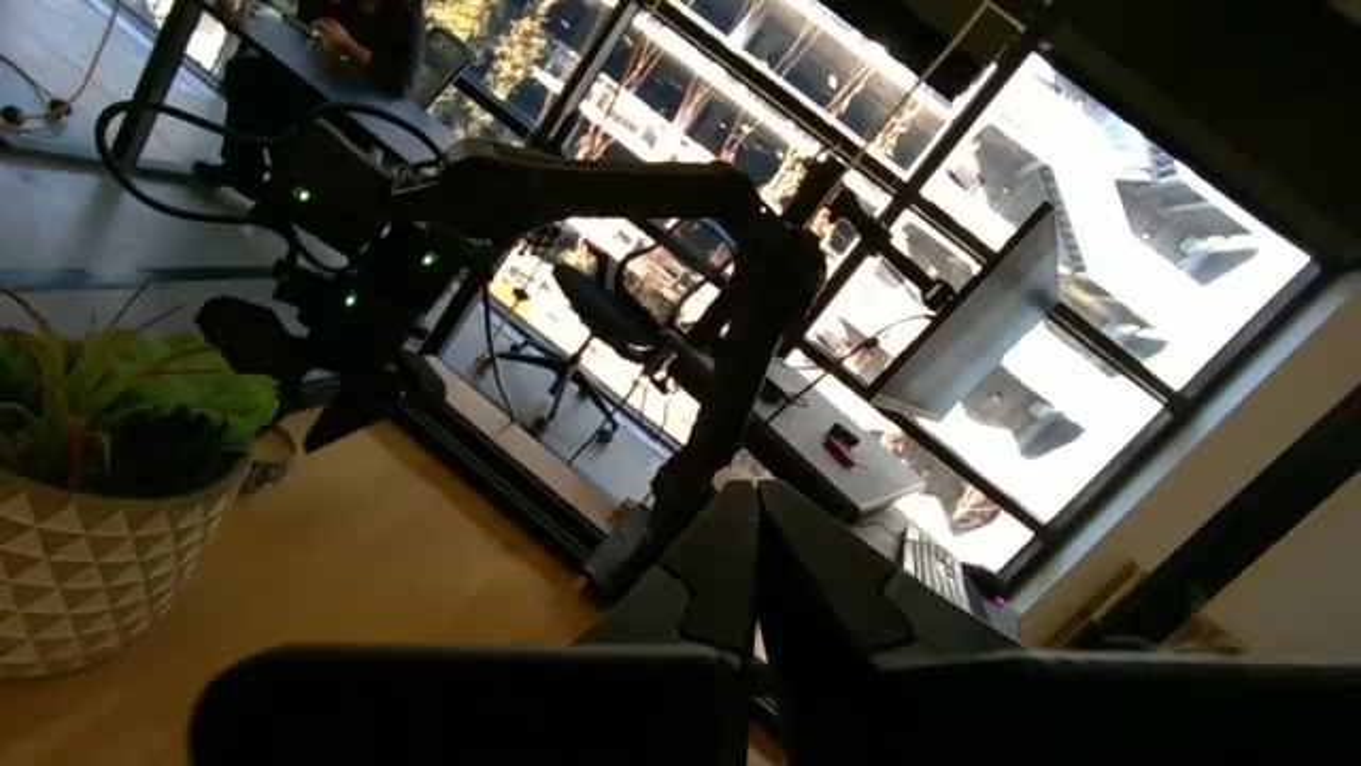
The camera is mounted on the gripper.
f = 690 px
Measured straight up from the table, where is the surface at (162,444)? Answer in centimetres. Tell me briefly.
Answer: Measured up from the table, the surface at (162,444) is at 14.6cm.
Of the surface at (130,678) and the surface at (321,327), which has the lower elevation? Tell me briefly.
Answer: The one that's lower is the surface at (130,678).
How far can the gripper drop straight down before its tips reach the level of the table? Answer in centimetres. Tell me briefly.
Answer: The fingertips are 35.5cm off the table.
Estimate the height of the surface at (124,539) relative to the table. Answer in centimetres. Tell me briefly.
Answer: Measured up from the table, the surface at (124,539) is at 10.5cm.
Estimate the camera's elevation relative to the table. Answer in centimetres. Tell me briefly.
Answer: The lens's height over the table is 39.3cm.
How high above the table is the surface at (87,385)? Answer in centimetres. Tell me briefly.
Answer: Relative to the table, the height of the surface at (87,385) is 16.1cm.
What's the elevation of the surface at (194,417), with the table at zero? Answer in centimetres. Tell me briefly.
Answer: Relative to the table, the height of the surface at (194,417) is 15.9cm.
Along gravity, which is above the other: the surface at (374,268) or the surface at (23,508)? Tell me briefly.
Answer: The one that's higher is the surface at (374,268).
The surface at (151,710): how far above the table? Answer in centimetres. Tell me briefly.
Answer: The surface at (151,710) is 0.0cm above the table.
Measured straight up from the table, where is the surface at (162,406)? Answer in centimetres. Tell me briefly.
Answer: Measured up from the table, the surface at (162,406) is at 15.9cm.
